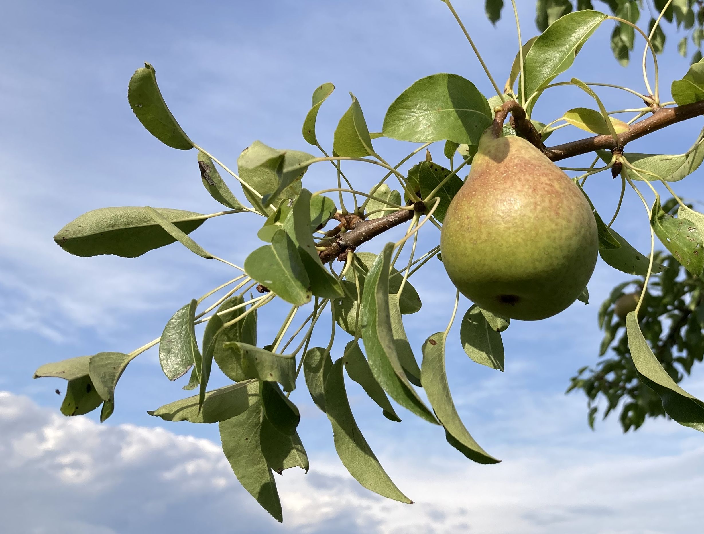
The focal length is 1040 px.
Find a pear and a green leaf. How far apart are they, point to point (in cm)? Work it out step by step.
Pear: pixel (519, 233), depth ≈ 41.6 cm
Green leaf: pixel (385, 338), depth ≈ 39.4 cm
Offset in the image plane ≈ 6.8 cm
Depth offset = 41.6 - 39.4 = 2.2 cm
Straight-line distance = √(offset in the image plane² + depth offset²) = √(6.8² + 2.2²) = 7.1 cm
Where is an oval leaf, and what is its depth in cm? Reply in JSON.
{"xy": [122, 231], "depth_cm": 51.6}
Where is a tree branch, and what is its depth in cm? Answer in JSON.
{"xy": [364, 231], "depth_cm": 50.3}
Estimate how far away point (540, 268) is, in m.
0.42
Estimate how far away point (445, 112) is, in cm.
45.4
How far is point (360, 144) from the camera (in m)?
0.47
